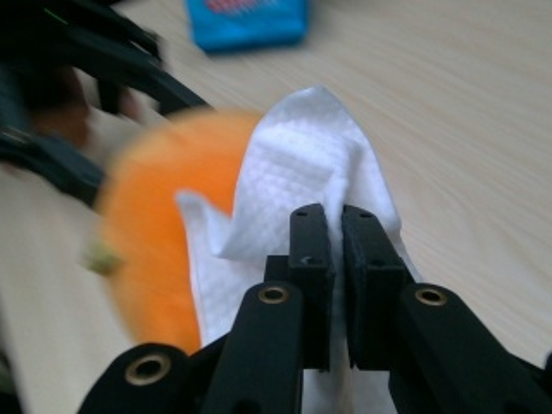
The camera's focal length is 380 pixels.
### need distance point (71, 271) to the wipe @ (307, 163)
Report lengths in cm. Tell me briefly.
~18.7 cm

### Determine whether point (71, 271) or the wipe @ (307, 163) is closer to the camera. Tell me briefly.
Going with the wipe @ (307, 163).

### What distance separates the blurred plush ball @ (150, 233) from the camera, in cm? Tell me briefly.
Approximately 13.7 cm.

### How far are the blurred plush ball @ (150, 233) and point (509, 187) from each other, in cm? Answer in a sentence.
I get 21.4 cm.

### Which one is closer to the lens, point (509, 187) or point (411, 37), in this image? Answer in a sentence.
I'd say point (509, 187).

